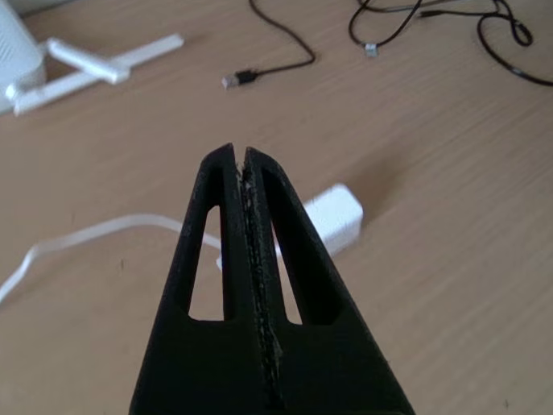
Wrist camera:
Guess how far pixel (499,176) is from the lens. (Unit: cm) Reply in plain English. Looks like 48.1 cm.
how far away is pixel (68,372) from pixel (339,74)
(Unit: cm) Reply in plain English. ~35.8 cm
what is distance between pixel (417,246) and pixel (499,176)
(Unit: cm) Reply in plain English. Just about 11.4 cm.
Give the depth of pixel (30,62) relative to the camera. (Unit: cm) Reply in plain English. Pixel (30,62) sits about 41.8 cm away.
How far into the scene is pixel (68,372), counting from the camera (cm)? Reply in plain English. The depth is 32.2 cm.
